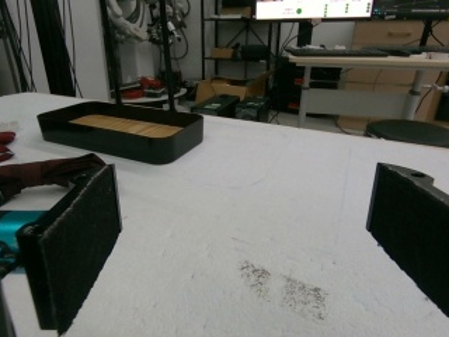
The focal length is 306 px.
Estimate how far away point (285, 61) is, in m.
2.719
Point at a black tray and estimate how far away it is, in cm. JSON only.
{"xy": [120, 134], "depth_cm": 32.4}
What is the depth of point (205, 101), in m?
1.820
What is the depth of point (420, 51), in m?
1.469
